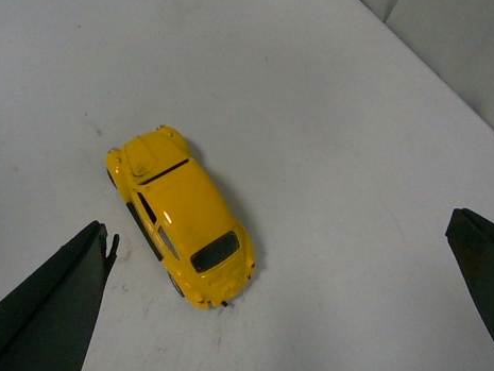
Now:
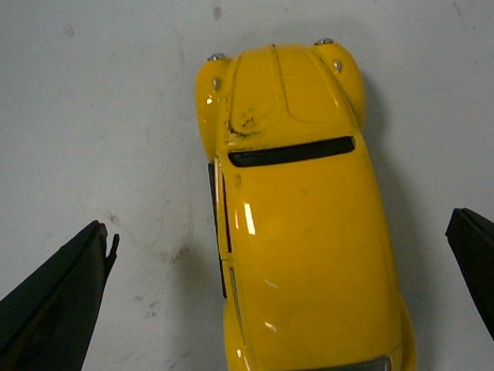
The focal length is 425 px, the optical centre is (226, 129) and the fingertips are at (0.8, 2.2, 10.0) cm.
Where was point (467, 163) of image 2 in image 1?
[245, 159]
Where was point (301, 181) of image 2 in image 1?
[173, 178]
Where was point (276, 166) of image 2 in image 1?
[161, 177]
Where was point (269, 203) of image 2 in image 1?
[164, 190]
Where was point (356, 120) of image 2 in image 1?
[187, 153]
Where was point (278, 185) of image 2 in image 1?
[165, 183]
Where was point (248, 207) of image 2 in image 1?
[156, 195]
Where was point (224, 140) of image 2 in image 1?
[133, 181]
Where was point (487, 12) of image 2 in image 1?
[228, 93]
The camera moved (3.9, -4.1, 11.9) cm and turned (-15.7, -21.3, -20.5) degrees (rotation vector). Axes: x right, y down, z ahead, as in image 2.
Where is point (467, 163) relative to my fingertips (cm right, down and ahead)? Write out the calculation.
In image 1: (245, 159)
Lens distortion: small
With the camera's turn undone = (245, 159) rotated by (15.7, 21.3, 20.5) degrees = (422, 76)
Parallax in y = 76 - 163 = -87 px
Pixels from centre = 76 - 129 = -53 px
Depth = (focal length * move down - pixels from centre * move ahead) / parallax = (425 * (-4.1) - (-53) * 11.9) / (-87) = (-1742.5 - (-630.7)) / (-87) = -1111.8 / (-87) = 12.8 cm
Right of the camera = (x - centre x) * depth / focal length = (467 - 226) * 12.8 / 425 = 7.3 cm
Down from the camera = (y - centre y) * depth / focal length = (163 - 129) * 12.8 / 425 = 1.0 cm
From the fingertips = (right, down, depth) - fingertips = (7.3, 1.0, 12.8) - (0.8, 2.2, 10.0) = (6.5, -1.2, 2.8) cm
Is that point where the fingertips would close? no
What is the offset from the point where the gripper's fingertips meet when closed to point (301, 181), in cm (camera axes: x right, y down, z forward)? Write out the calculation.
In image 1: (173, 178)
Lens distortion: small
With the camera's turn undone = (173, 178) rotated by (15.7, 21.3, 20.5) degrees = (338, 68)
Parallax in y = 68 - 181 = -113 px
Pixels from centre = 68 - 129 = -61 px
Depth = (focal length * move down - pixels from centre * move ahead) / parallax = (425 * (-4.1) - (-61) * 11.9) / (-113) = (-1742.5 - (-725.9)) / (-113) = -1016.6 / (-113) = 9.0 cm
Right of the camera = (x - centre x) * depth / focal length = (301 - 226) * 9.0 / 425 = 1.6 cm
Down from the camera = (y - centre y) * depth / focal length = (181 - 129) * 9.0 / 425 = 1.1 cm
From the fingertips = (right, down, depth) - fingertips = (1.6, 1.1, 9.0) - (0.8, 2.2, 10.0) = (0.8, -1.1, -1.0) cm
Is that point where the fingertips would close? maybe
